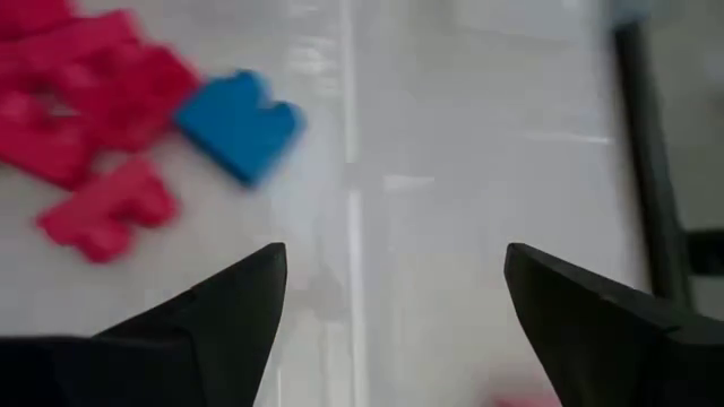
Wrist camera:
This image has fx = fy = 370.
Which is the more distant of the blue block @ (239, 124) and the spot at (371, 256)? Between the blue block @ (239, 124) and the spot at (371, 256), the more distant from the lens is the spot at (371, 256).
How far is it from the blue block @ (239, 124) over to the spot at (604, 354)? The actual distance between the blue block @ (239, 124) and the spot at (604, 354) is close to 21 cm.
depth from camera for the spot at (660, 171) The spot at (660, 171) lies at roughly 34 cm from the camera.
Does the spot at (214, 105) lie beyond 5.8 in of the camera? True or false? true
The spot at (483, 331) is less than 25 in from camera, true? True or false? true
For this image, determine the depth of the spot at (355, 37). Measured from the camera, the spot at (355, 37) is 30 cm away.
